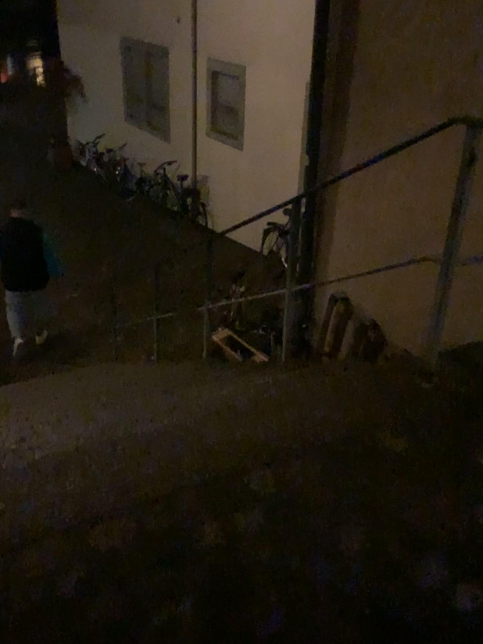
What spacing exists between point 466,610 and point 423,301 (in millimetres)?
2981

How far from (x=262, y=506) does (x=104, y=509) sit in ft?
1.36

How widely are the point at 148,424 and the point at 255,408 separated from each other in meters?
0.38

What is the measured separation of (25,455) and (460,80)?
3.07 m

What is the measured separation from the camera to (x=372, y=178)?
4514 mm

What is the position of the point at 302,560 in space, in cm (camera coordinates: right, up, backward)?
(15, -57, -161)

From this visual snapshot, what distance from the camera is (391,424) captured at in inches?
83.6

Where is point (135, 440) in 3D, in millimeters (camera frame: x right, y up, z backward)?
(-316, -354, -1992)

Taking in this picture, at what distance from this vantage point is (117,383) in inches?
145

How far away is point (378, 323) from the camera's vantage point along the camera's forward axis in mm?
4797

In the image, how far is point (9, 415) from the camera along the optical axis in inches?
143

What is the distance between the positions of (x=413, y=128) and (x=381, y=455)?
105 inches

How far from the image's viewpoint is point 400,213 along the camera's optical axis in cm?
436

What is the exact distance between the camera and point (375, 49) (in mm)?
4197

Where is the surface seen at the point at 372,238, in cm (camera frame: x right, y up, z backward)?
(91, 58, -467)

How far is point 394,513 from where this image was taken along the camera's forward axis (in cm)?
177

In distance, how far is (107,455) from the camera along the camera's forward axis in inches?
75.5
